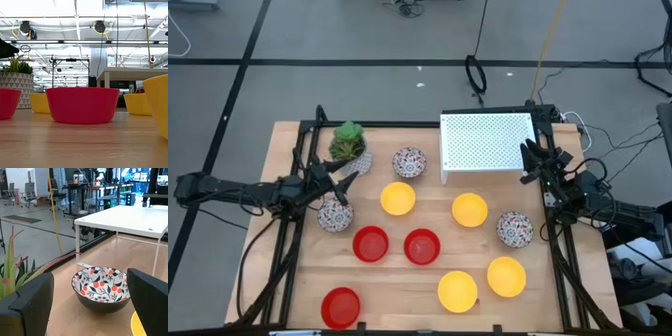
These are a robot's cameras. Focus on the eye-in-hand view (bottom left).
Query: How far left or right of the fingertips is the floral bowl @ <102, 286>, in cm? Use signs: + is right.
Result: 5.3
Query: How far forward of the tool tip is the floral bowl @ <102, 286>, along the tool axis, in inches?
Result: 8.5
